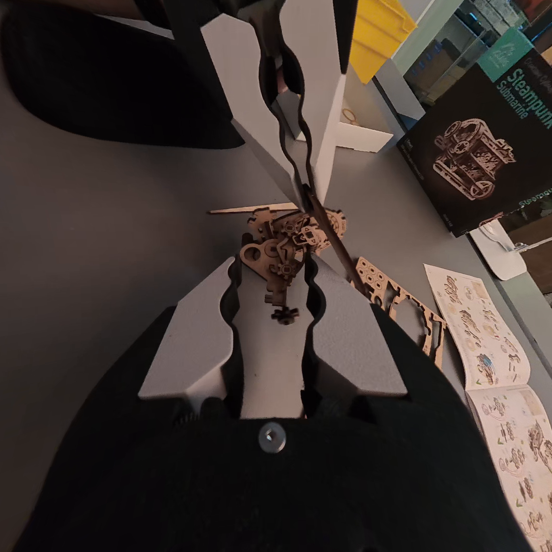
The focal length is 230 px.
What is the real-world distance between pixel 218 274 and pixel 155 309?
6.5cm

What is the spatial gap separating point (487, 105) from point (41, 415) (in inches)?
21.05

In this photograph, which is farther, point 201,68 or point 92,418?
point 201,68

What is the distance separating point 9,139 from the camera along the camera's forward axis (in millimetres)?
150

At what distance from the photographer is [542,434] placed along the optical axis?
0.889 ft

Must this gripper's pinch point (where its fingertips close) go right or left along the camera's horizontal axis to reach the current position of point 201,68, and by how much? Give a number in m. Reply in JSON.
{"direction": "left", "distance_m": 0.036}

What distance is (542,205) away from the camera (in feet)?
8.082

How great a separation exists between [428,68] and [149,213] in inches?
157.08

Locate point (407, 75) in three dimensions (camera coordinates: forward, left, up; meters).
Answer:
(2.924, -1.661, 2.532)

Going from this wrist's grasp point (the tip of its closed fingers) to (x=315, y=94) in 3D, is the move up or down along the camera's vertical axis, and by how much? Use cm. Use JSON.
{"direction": "up", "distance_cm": 7.8}

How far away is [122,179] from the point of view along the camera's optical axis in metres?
0.173

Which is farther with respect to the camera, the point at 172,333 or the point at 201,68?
the point at 201,68

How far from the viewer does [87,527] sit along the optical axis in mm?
39

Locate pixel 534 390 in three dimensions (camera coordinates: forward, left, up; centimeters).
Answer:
(31.0, -34.6, -15.3)

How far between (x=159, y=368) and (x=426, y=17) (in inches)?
150.29

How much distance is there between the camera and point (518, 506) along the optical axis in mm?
216

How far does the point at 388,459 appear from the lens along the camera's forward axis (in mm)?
47

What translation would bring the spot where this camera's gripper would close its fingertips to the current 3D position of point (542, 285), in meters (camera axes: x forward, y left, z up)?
(1.807, -2.254, -0.090)

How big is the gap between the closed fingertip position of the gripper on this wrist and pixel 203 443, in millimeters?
116

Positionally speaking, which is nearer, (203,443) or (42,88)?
(203,443)

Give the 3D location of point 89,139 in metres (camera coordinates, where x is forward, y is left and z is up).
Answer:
(0.174, 0.140, 0.103)

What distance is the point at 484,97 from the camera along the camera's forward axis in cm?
31.3

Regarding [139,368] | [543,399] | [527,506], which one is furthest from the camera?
[543,399]

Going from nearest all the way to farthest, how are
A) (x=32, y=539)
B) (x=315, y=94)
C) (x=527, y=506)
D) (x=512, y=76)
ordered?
(x=32, y=539) < (x=315, y=94) < (x=527, y=506) < (x=512, y=76)

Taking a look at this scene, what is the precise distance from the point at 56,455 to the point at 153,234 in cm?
14.1

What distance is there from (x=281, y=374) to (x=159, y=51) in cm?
30.6

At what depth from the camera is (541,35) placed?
2.326 metres
